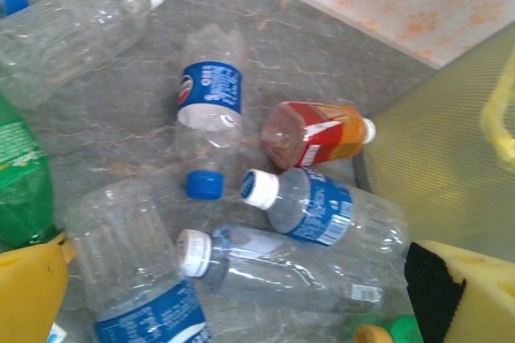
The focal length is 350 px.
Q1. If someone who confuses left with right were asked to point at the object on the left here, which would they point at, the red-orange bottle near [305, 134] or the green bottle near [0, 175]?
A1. the red-orange bottle

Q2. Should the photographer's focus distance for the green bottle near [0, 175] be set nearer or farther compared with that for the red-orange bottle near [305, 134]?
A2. nearer

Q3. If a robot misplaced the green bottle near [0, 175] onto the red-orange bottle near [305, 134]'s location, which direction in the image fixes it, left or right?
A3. left

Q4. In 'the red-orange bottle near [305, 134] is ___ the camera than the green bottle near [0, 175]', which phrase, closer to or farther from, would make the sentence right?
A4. farther from

